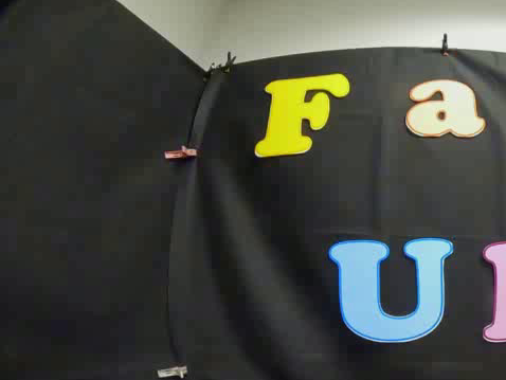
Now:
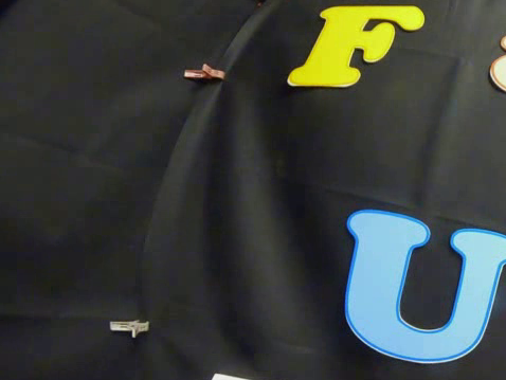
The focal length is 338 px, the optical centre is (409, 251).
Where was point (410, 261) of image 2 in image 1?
[379, 272]
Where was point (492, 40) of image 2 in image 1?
[403, 94]
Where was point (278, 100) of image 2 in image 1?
[250, 169]
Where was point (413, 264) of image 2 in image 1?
[382, 273]
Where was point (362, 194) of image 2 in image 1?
[334, 231]
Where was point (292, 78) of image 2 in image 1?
[258, 151]
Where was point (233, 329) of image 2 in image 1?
[259, 352]
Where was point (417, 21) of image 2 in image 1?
[344, 88]
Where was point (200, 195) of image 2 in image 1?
[204, 253]
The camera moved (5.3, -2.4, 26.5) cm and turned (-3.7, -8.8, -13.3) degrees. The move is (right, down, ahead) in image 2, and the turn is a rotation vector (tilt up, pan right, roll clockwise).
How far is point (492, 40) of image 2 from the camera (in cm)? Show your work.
In image 1: (403, 94)
Lens distortion: too large to triangulate
Depth by eye ~ 60.6 cm
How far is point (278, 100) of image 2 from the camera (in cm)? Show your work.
In image 1: (250, 169)
Lens distortion: too large to triangulate
Depth by eye ~ 67.3 cm
